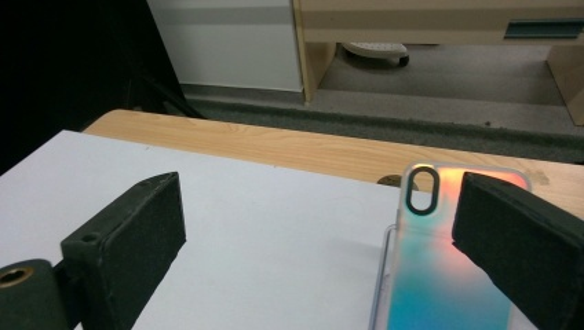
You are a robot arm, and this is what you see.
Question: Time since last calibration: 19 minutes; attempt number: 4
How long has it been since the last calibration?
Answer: 19 minutes

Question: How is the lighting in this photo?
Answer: Dim indoor light

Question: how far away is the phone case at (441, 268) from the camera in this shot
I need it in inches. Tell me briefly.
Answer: Approximately 7.5 inches.

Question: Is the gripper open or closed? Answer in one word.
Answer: Open

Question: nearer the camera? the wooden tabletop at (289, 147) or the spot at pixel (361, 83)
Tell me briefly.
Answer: the wooden tabletop at (289, 147)

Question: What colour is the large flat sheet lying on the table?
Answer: White

